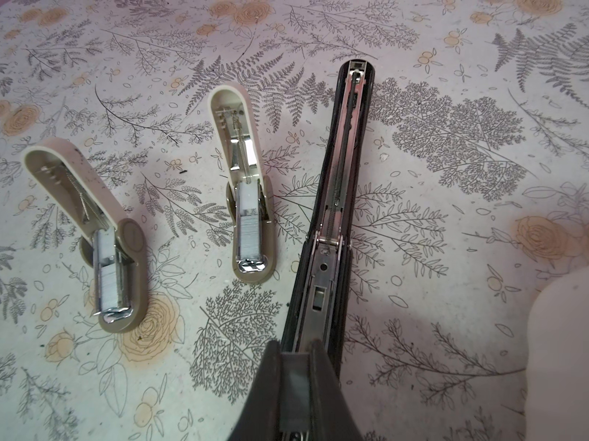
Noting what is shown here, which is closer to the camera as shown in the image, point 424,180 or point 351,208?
point 351,208

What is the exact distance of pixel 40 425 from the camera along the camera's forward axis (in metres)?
0.145

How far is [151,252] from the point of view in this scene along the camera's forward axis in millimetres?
178

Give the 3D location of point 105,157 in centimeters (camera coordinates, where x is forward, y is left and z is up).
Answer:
(21.9, 16.7, 5.3)

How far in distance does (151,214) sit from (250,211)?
87 millimetres

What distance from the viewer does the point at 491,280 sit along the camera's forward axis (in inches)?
5.77

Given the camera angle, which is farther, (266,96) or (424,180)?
(266,96)

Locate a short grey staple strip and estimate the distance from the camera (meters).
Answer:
(293, 390), 0.080 meters

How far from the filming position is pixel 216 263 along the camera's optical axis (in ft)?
0.557

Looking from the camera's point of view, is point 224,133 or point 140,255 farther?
point 140,255

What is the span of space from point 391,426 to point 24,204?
0.308m

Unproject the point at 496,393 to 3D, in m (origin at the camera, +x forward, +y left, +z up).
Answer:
(0.127, -0.102, -0.082)

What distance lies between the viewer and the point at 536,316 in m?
0.122

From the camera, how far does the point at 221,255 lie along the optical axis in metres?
0.172

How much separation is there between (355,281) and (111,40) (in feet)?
1.228

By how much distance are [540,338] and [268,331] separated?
13.4cm

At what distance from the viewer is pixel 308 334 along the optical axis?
119 mm

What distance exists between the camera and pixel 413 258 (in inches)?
6.15
